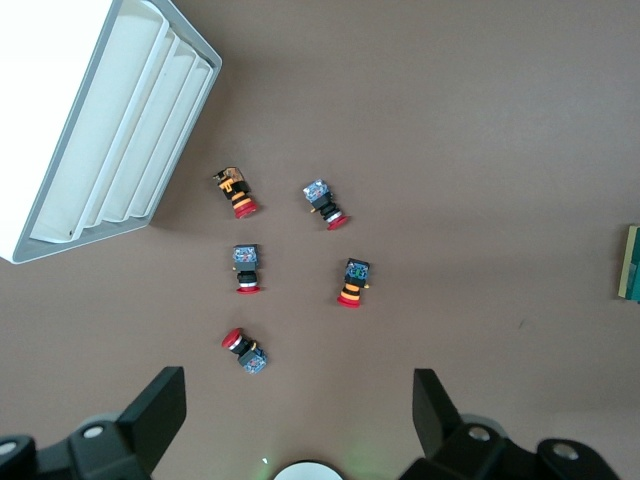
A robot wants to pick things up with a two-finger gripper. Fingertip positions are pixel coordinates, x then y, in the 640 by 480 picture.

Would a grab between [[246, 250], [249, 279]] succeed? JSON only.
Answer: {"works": false, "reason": "too_narrow"}

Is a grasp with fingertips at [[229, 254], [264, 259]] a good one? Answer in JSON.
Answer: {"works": true}

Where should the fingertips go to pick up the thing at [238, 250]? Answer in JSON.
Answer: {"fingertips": [[231, 268], [264, 267]]}

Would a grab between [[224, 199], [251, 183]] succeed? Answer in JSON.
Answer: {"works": true}

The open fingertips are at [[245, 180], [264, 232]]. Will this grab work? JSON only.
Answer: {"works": false, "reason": "slips"}

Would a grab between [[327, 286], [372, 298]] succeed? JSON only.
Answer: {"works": true}

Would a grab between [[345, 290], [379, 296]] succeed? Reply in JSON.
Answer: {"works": false, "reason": "finger_hits_object"}

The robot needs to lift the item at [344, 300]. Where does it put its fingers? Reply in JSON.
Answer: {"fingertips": [[338, 277], [371, 285]]}

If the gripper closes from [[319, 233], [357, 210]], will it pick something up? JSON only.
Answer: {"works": true}

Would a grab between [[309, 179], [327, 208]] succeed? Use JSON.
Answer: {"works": false, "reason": "finger_hits_object"}

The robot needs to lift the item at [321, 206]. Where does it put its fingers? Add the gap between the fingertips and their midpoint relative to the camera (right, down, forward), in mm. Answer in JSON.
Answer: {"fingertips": [[312, 214], [339, 195]], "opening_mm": 52, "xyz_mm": [4, -63, 623]}

